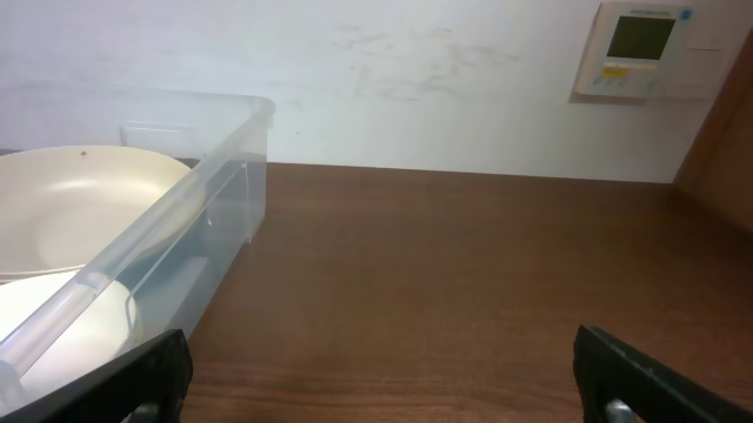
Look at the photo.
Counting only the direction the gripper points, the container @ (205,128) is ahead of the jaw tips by 35.9 cm.
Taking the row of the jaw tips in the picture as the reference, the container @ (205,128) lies above it.
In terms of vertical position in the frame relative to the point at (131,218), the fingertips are further down.
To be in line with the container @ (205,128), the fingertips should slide 19.4 cm to the left.
